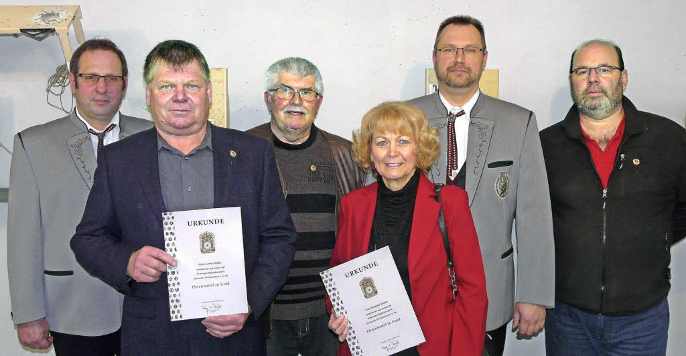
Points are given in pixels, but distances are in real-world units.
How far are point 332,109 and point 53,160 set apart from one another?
1.81 metres

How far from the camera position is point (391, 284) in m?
2.08

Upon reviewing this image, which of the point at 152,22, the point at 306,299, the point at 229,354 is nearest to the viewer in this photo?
the point at 229,354

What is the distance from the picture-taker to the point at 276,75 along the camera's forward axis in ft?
9.16

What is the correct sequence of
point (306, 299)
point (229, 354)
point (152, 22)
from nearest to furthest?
point (229, 354) → point (306, 299) → point (152, 22)

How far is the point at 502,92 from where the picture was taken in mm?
3754

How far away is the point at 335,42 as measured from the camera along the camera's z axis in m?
3.63

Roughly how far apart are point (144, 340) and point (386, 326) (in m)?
0.95

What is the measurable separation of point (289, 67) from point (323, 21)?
0.99 meters

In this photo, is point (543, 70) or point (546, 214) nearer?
point (546, 214)

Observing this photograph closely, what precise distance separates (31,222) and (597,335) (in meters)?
3.10

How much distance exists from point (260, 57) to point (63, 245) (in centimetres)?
177

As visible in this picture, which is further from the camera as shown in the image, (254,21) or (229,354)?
(254,21)

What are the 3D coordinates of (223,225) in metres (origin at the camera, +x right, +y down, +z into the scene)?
(-0.45, 0.18, 1.92)

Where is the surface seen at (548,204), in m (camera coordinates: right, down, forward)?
(1.11, 0.14, 2.77)

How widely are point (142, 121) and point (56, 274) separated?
0.96 meters

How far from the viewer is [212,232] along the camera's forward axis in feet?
6.27

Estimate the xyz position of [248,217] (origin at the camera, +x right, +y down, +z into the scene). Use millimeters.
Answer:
(-385, 162, 2072)

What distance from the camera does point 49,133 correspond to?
2750 millimetres

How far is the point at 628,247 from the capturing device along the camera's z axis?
2.79 m

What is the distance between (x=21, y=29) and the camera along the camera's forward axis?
3.07m

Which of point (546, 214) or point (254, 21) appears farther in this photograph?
point (254, 21)

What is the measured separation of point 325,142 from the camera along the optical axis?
116 inches
